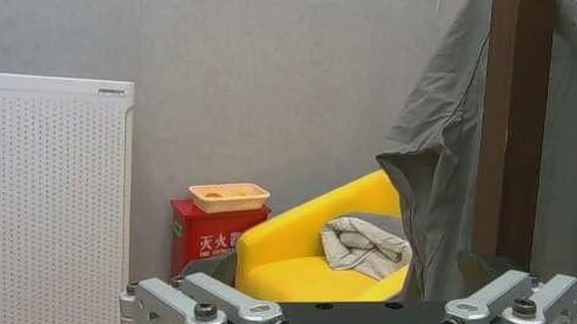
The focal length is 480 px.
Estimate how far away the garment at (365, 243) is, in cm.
177.6
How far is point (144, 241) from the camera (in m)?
1.837
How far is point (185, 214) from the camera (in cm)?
171.7
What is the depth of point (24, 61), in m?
1.554
